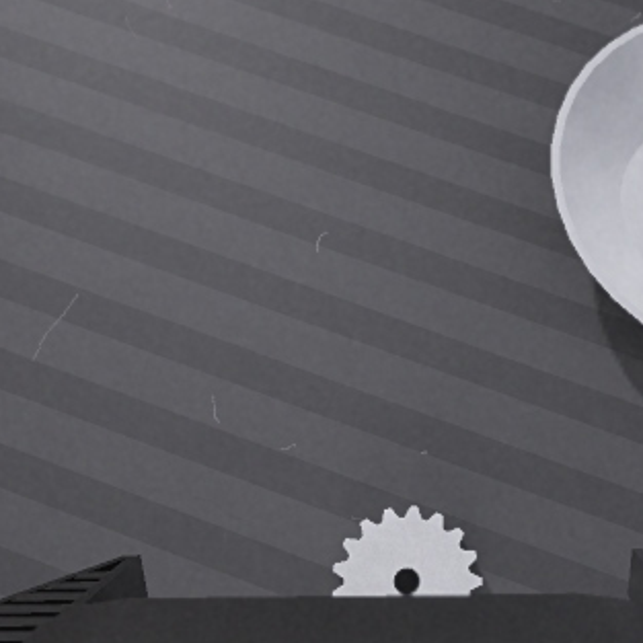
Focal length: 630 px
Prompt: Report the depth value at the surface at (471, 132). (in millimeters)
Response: Approximately 259 millimetres.

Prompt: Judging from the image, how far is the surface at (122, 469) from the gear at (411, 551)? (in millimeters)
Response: About 103 millimetres, straight-line.

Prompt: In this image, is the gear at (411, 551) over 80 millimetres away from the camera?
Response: yes

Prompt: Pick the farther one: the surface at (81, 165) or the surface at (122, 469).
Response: It would be the surface at (81, 165).

